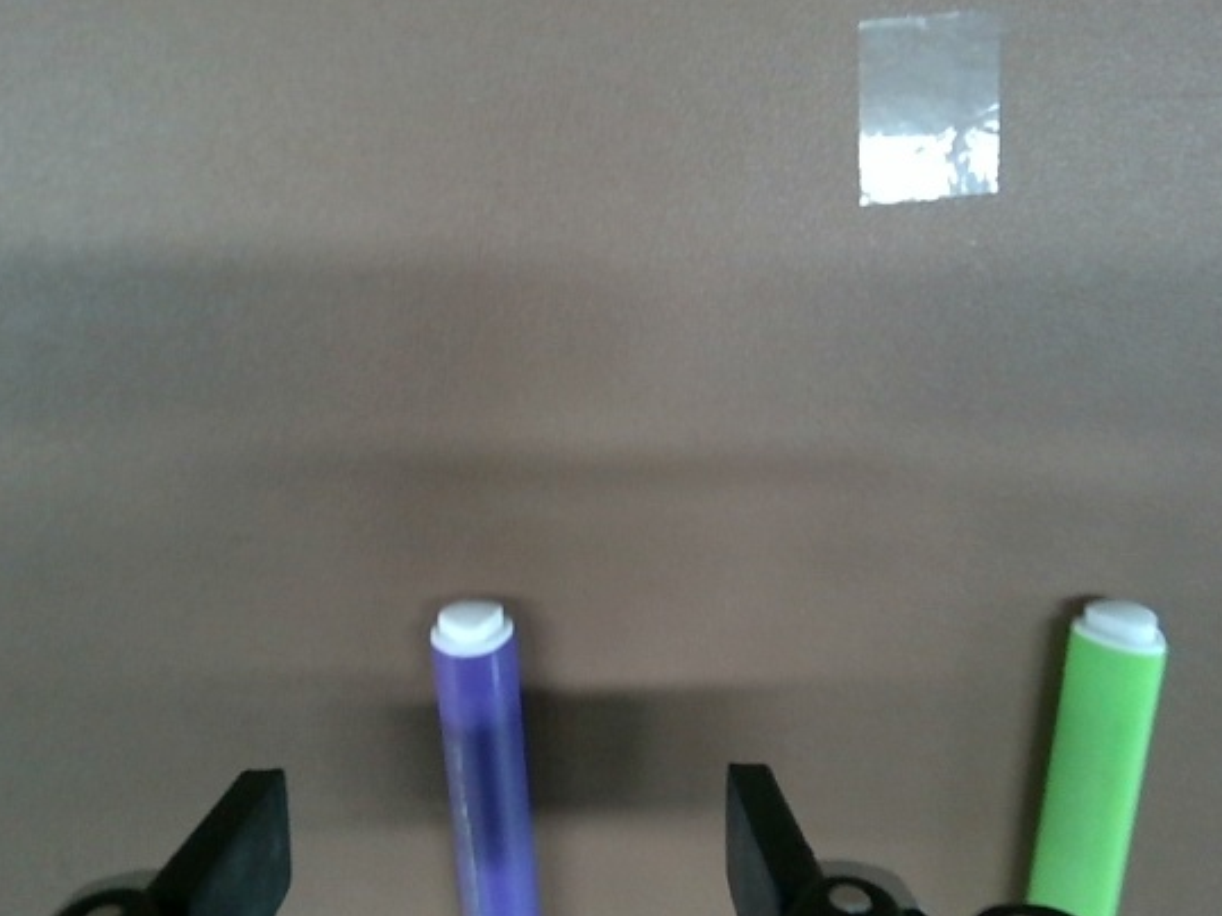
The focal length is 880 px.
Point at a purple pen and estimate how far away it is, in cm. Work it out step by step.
Position in the image: (486, 792)
Edges: (449, 804), (528, 796)
Apparent span = √((528 − 449)² + (804 − 796)²) = 79 px
Real span ≈ 1.6 cm
Depth = focal length × real span ÷ apparent span = 880 × 1.6 ÷ 79 = 17.8 cm
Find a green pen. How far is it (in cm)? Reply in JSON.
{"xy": [1098, 760], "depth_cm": 16.8}
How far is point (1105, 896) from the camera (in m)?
0.175
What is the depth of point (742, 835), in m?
0.137
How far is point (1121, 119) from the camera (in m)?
0.148
